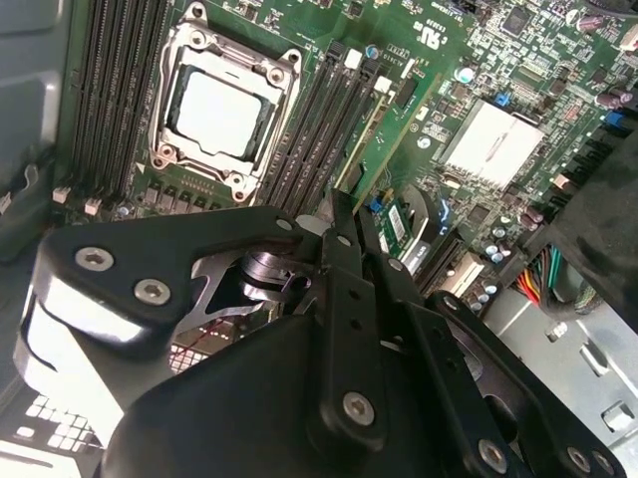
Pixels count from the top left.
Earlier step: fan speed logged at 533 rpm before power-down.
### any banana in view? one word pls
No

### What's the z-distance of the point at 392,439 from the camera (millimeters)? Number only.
70

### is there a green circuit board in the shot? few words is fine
Yes, a green circuit board.

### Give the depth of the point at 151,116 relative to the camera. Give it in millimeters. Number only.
240

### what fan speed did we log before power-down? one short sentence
The fan speed logged was 533 rpm.

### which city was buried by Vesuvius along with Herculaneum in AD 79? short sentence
Pompeii was buried along with Herculaneum.

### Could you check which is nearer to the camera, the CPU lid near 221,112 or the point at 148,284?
point at 148,284

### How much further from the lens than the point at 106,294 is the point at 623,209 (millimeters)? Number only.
133

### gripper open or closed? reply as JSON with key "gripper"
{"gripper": "closed"}

